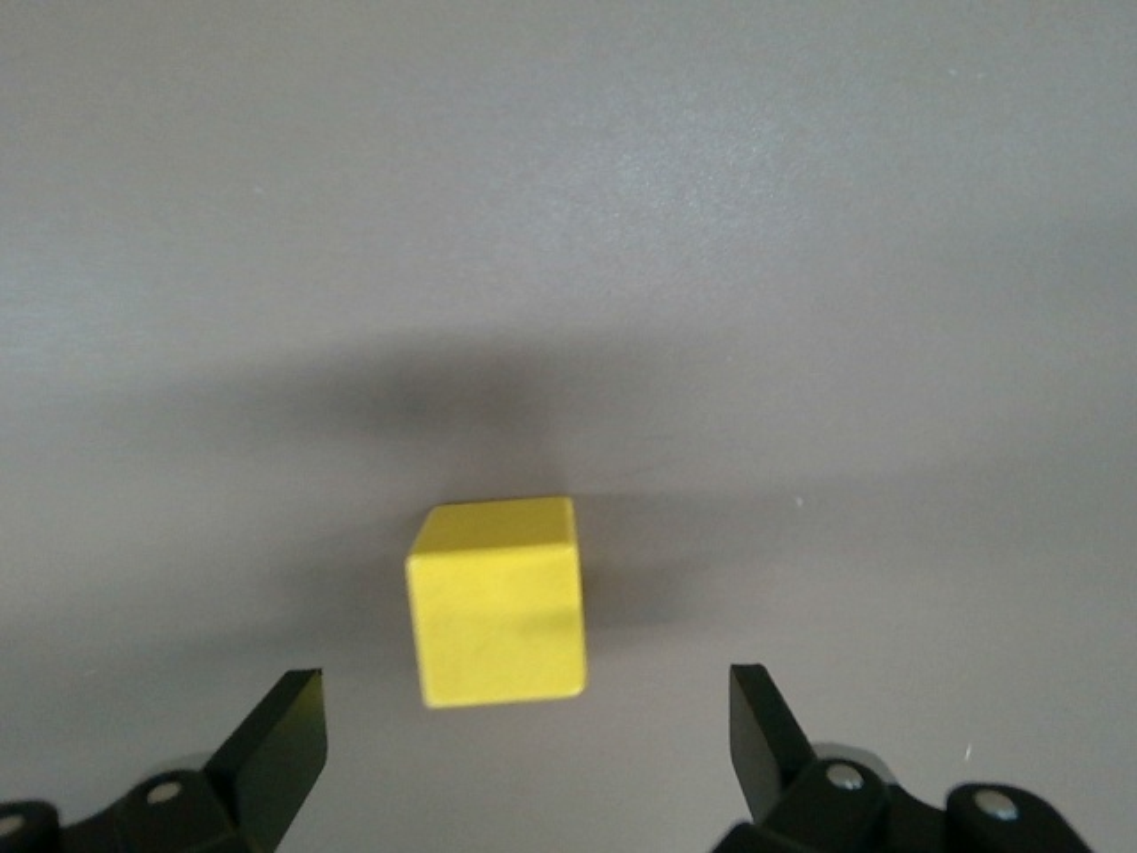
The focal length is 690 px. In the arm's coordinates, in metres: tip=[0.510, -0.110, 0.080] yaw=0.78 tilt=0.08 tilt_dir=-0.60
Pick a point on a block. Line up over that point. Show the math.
Block: pixel (500, 603)
Going straight down, the gripper lands at: (532, 608)
Error right in the picture ≈ -0.009 m
Error up in the picture ≈ 0.002 m
Picture right, in the arm's axes = (cos(yaw), sin(yaw)) = (cos(0.78), sin(0.78)) = (0.711, 0.703)
Picture up, in the arm's axes = (-sin(yaw), cos(yaw)) = (-0.703, 0.711)
Move = error right × picture right + error up × picture up = -0.009 × (0.711, 0.703) + 0.002 × (-0.703, 0.711) = (-0.008, -0.005) m
New position = tip + move = (0.510, -0.110) + (-0.008, -0.005) = (0.502, -0.115) m
Distance to move = √((-0.008)² + (-0.005)²) = 0.009 m
Lined up to begin with (within 0.02 m)? 0.009 < 0.02, so yes
